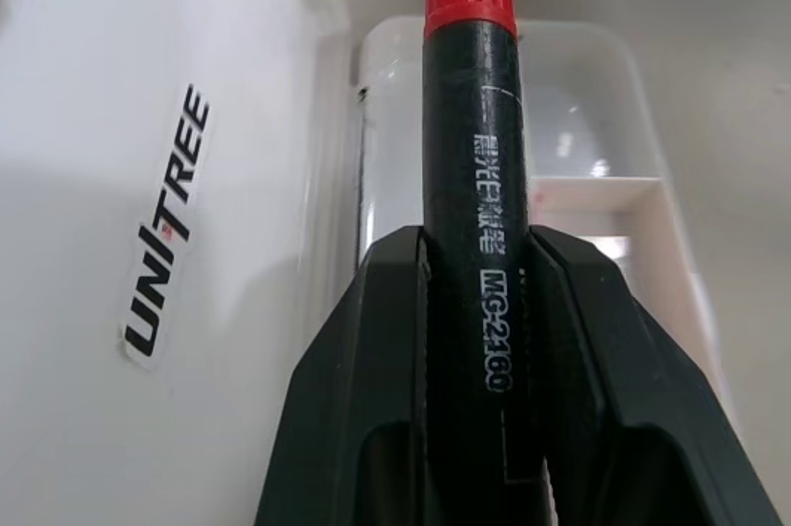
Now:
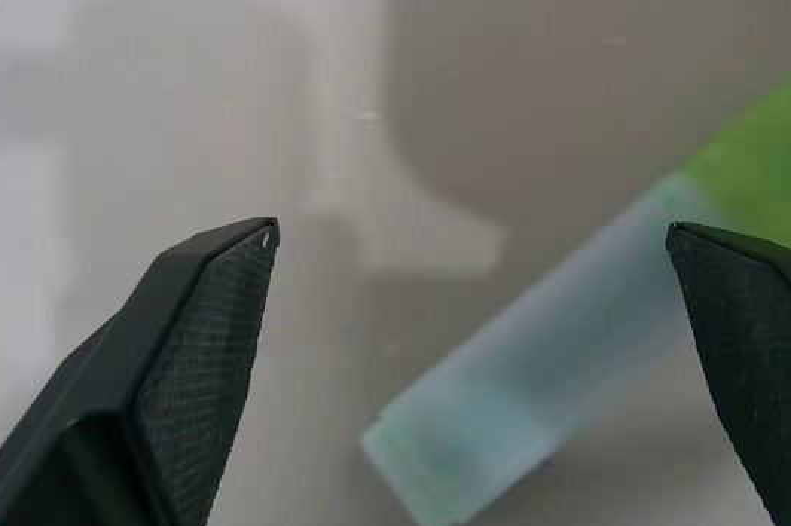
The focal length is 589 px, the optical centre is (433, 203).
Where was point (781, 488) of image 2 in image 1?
on the gripper
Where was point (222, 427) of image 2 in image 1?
on the gripper
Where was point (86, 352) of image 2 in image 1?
on the gripper
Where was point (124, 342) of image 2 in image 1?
on the gripper
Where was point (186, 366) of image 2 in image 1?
on the gripper
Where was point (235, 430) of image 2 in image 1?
on the gripper
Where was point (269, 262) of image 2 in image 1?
on the gripper
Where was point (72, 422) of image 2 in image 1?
on the gripper
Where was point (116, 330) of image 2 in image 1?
on the gripper
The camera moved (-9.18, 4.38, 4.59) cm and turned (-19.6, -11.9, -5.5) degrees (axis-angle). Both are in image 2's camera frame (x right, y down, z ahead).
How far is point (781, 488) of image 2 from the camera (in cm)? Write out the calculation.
Match in image 1: it moves with the camera, so can't triangulate
Estimated depth ≈ 7.1 cm
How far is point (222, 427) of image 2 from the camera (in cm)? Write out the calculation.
Match in image 1: it moves with the camera, so can't triangulate
Estimated depth ≈ 7.8 cm
